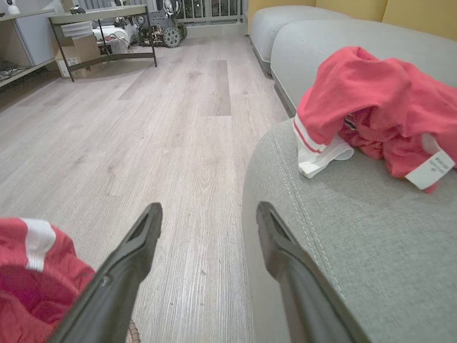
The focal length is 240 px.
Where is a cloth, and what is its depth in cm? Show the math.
Pixel: (373, 100)
Endpoints: (386, 167), (423, 72)
Span in pixels = sqrt((423 - 386)^2 + (167 - 72)^2) = 102 px
True span: about 10.2 cm
Depth = focal length * true span / span in pixels = 240 * 10.2 / 102 = 24.0 cm
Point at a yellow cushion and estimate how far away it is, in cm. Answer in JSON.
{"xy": [456, 15], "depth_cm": 86.4}
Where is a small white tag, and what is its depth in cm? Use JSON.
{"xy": [432, 169], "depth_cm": 22.7}
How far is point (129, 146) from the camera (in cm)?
109.4
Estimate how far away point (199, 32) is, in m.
3.427
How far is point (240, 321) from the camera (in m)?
0.498
